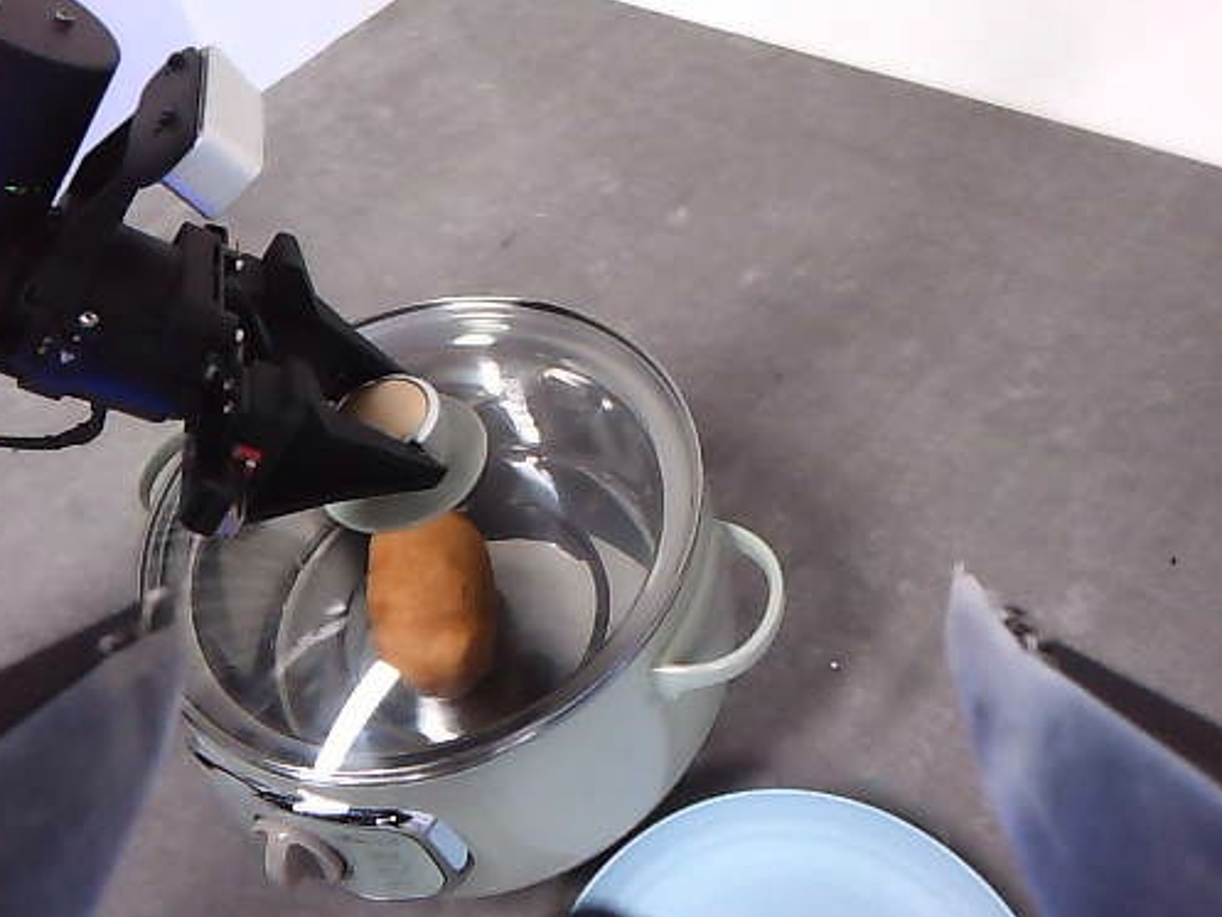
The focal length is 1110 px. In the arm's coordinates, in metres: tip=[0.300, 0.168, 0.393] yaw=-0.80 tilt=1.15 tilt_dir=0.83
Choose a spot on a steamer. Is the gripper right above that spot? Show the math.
Steamer: at (581, 768)
Where the gripper would land: below the picture
Offset right in the picture ≈ -0.031 m
Offset up in the picture ≈ 0.122 m
Picture right, in the arm's axes = (cos(yaw), sin(yaw)) = (cos(-0.80), sin(-0.80)) = (0.697, -0.717)
Picture up, in the arm's axes = (-sin(yaw), cos(yaw)) = (0.717, 0.697)
Move = offset right × picture right + offset up × picture up = -0.031 × (0.697, -0.717) + 0.122 × (0.717, 0.697) = (0.066, 0.107) m
Goal = tip + move = (0.300, 0.168) + (0.066, 0.107) = (0.366, 0.275) m
Length of the move = √(0.066² + 0.107²) = 0.126 m
Lined up (within 0.02 m)? 0.126 ≥ 0.02, so no
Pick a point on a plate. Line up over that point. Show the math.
Plate: at (815, 905)
Where the gripper would land: below the picture
Offset right in the picture ≈ 0.056 m
Offset up in the picture ≈ 0.099 m
Picture right, in the arm's axes = (cos(yaw), sin(yaw)) = (cos(-0.80), sin(-0.80)) = (0.697, -0.717)
Picture up, in the arm's axes = (-sin(yaw), cos(yaw)) = (0.717, 0.697)
Move = offset right × picture right + offset up × picture up = 0.056 × (0.697, -0.717) + 0.099 × (0.717, 0.697) = (0.110, 0.029) m
Goal = tip + move = (0.300, 0.168) + (0.110, 0.029) = (0.410, 0.197) m
Length of the move = √(0.110² + 0.029²) = 0.114 m
Lined up already (within 0.02 m)? 0.114 ≥ 0.02, so no
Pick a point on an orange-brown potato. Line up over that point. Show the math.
Orange-brown potato: at (436, 598)
Where the gripper would land: below the picture
Offset right in the picture ≈ -0.091 m
Offset up in the picture ≈ 0.194 m
Picture right, in the arm's axes = (cos(yaw), sin(yaw)) = (cos(-0.80), sin(-0.80)) = (0.697, -0.717)
Picture up, in the arm's axes = (-sin(yaw), cos(yaw)) = (0.717, 0.697)
Move = offset right × picture right + offset up × picture up = -0.091 × (0.697, -0.717) + 0.194 × (0.717, 0.697) = (0.076, 0.200) m
Goal = tip + move = (0.300, 0.168) + (0.076, 0.200) = (0.376, 0.368) m
Length of the move = √(0.076² + 0.200²) = 0.214 m
Lined up already (within 0.02 m)? 0.214 ≥ 0.02, so no
